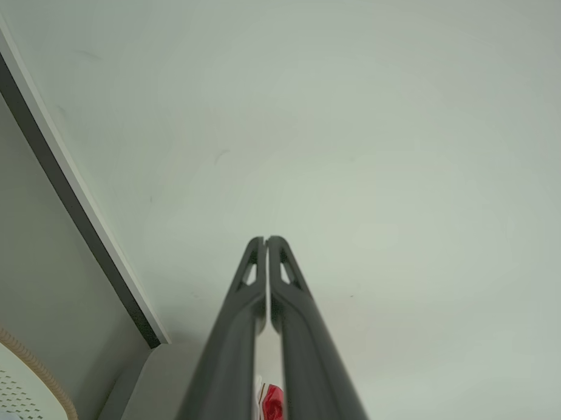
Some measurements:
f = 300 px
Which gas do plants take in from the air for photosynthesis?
Carbon dioxide
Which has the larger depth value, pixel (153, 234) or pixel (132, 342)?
Pixel (132, 342), by depth.
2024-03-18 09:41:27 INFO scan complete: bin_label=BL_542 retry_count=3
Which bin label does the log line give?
BL_542
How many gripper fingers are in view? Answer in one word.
Two
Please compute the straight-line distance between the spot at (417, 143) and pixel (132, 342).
About 84 cm apart.
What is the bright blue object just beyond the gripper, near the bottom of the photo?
It's red and white, not bright blue.
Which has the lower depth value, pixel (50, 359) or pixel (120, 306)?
Pixel (50, 359), I think.
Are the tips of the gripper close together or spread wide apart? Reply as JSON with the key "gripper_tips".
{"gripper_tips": "close together"}
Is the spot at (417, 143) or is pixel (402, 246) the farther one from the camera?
Pixel (402, 246), it's more distant.
